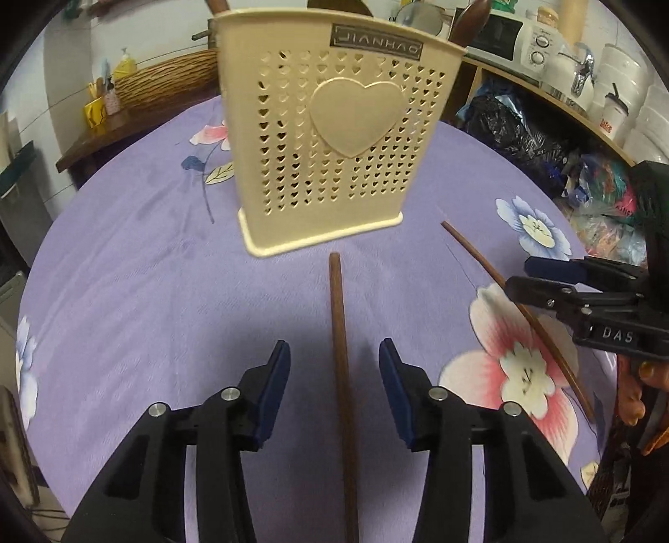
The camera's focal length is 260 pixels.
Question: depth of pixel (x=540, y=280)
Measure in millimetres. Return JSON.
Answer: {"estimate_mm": 128}

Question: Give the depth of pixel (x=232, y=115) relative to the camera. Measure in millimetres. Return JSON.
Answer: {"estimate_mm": 94}

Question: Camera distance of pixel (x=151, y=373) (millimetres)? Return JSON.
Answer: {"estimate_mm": 116}

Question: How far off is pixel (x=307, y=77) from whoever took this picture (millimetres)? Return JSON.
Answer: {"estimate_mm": 89}

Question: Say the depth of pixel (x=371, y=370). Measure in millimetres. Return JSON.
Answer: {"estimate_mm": 137}

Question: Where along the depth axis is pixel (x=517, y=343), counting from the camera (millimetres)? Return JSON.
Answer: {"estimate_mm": 155}

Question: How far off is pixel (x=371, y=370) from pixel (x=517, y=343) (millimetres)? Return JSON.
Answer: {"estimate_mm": 120}

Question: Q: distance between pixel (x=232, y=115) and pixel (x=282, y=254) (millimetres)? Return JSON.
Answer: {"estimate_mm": 103}

